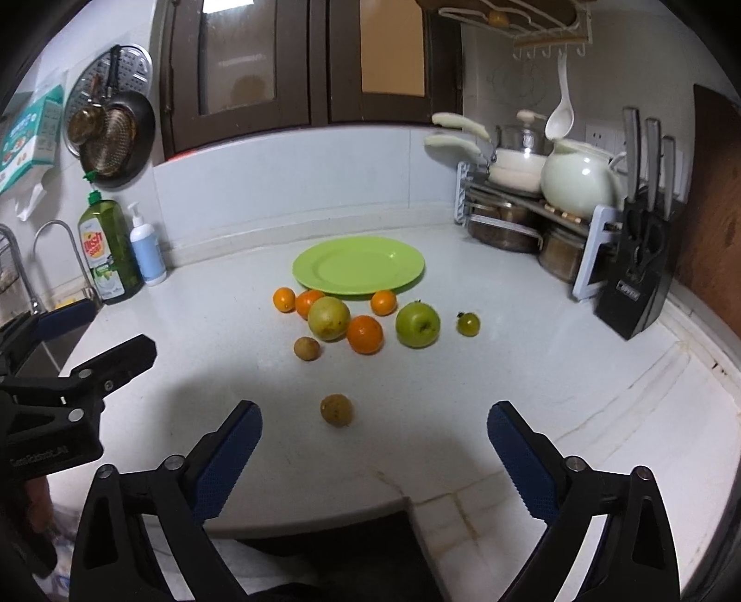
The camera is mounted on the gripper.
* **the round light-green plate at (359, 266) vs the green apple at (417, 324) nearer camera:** green apple
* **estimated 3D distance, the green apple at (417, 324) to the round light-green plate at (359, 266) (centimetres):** 22.4
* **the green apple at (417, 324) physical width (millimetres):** 50
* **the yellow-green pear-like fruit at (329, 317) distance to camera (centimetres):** 31.2
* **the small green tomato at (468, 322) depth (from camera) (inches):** 12.9
